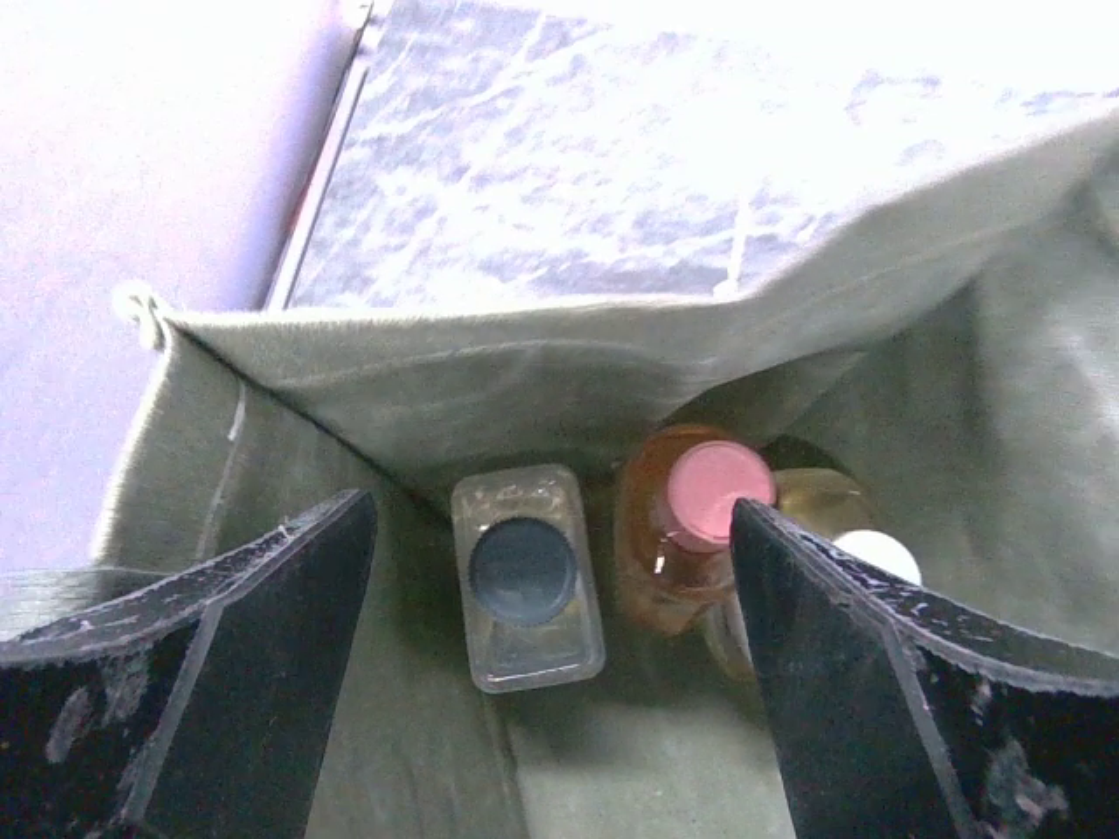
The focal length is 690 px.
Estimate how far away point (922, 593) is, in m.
0.094
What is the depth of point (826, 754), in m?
0.101
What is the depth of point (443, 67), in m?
0.491
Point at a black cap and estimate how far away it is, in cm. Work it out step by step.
Location: (521, 560)
Opposite edges: (469, 571), (576, 571)
Span in pixels = 576 - 469 = 107 px
Actual span ≈ 3.4 cm
Depth = focal length × actual span / span in pixels = 690 × 3.4 / 107 = 21.9 cm
